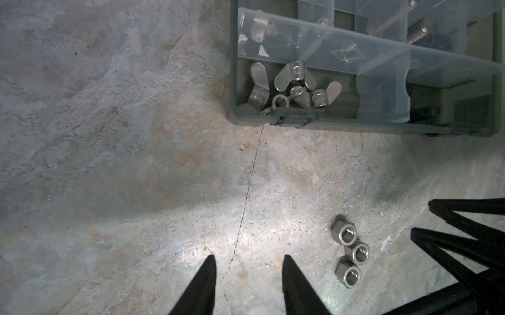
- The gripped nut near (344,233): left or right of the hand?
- Right.
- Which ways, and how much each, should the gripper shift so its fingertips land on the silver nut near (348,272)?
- 115 millimetres right; 111 millimetres down; 66 millimetres forward.
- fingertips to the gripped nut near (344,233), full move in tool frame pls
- 111 millimetres right; 73 millimetres down; 84 millimetres forward.
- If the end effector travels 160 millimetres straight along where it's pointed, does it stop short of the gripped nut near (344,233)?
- No.
